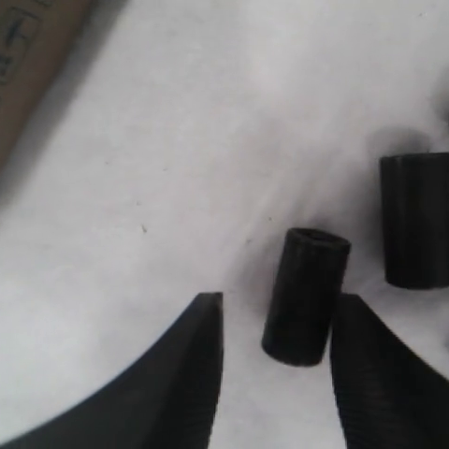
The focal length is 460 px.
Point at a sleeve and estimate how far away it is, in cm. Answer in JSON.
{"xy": [304, 295], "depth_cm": 10.9}
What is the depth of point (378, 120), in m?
0.125
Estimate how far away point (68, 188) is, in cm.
13.1
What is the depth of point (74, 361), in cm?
13.6
